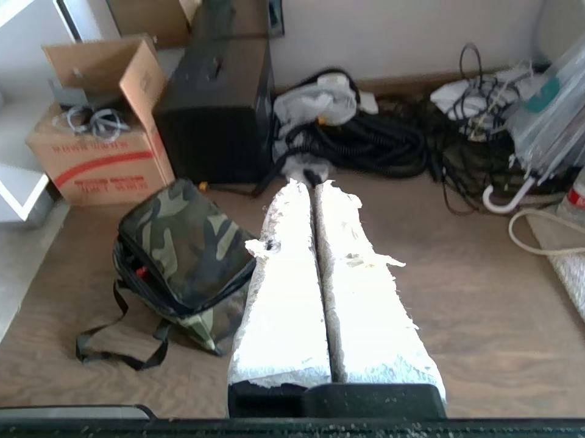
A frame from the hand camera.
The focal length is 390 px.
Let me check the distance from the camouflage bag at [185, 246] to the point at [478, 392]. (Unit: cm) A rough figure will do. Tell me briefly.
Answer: Around 58 cm, point to point.
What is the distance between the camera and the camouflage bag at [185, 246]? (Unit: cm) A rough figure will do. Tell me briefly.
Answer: The camouflage bag at [185, 246] sits about 74 cm away.
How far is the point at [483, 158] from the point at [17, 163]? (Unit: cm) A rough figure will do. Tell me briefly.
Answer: approx 127 cm
